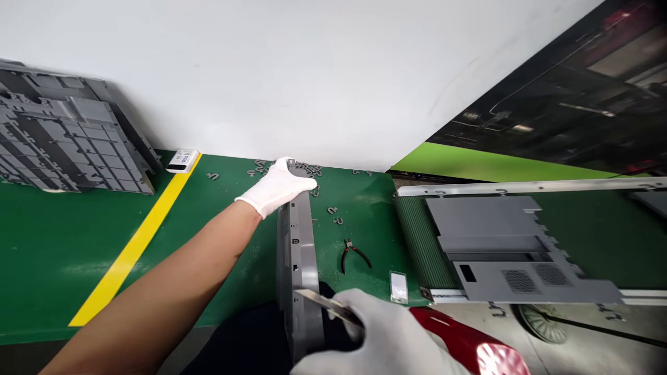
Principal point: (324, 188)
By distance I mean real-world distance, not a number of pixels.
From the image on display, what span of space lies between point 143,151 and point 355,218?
81.4cm

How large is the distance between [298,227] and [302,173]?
0.13 metres

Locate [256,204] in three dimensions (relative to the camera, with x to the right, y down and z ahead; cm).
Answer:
(-9.3, 2.9, 22.8)

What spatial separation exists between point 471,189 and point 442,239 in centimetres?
30.7

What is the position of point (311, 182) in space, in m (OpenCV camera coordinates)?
(-0.021, -0.013, 0.280)

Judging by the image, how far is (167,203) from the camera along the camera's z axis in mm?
580

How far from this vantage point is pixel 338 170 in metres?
0.85

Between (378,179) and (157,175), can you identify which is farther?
(378,179)

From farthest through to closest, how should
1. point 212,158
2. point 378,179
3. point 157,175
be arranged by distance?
point 378,179 → point 212,158 → point 157,175

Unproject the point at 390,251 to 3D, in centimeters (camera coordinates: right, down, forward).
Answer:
(26.1, 33.0, 64.9)

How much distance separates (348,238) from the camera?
0.64 metres

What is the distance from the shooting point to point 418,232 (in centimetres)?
61.6

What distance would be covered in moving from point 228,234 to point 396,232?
2.250 feet

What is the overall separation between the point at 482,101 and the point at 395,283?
4.293 ft

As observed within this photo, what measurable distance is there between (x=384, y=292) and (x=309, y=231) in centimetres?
54.8

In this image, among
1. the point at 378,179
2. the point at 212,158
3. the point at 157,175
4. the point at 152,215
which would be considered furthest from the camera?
the point at 378,179

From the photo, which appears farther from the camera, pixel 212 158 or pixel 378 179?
pixel 378 179

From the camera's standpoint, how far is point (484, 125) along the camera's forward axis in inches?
41.75

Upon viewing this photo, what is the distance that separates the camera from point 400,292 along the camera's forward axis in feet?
1.89

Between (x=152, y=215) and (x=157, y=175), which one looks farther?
(x=157, y=175)

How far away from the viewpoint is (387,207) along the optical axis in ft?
2.55

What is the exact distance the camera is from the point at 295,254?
0.735ft

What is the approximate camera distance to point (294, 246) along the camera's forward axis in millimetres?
230
